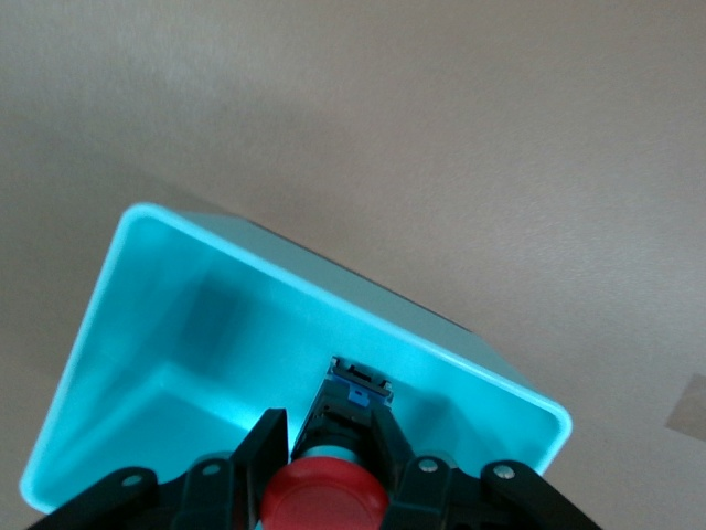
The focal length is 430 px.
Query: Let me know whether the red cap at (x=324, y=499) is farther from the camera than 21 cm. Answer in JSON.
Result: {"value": false}
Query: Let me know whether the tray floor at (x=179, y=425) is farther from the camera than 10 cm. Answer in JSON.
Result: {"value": true}
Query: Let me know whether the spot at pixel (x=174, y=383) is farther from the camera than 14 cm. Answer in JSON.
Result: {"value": true}
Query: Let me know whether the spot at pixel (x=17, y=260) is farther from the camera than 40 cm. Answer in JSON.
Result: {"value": false}
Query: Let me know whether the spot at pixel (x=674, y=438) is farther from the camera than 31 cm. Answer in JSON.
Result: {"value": false}
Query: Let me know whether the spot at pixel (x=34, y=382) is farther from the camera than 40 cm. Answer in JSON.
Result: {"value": false}
